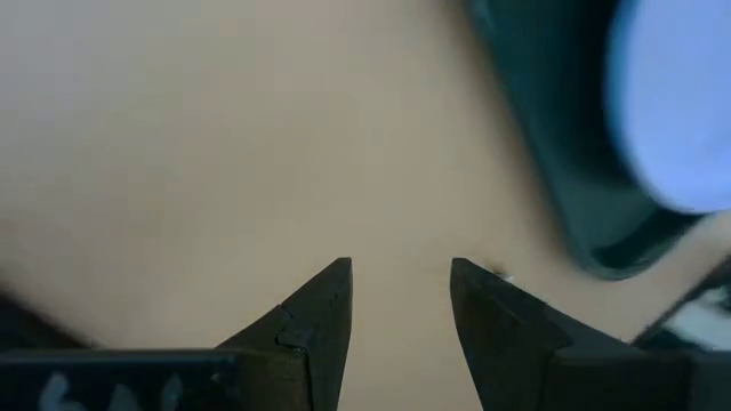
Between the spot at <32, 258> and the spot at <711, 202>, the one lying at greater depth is the spot at <711, 202>.
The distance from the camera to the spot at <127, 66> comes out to 0.17 meters.
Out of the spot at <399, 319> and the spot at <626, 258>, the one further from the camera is the spot at <626, 258>.
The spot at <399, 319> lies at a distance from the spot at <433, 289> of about 0.03 meters.
